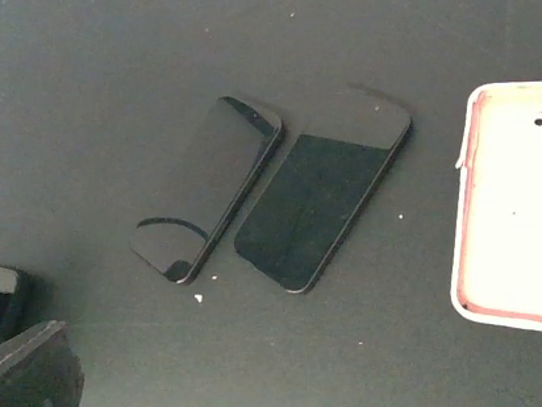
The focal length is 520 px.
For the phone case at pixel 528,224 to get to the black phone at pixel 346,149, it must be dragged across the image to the left.
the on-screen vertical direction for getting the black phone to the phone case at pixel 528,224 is down
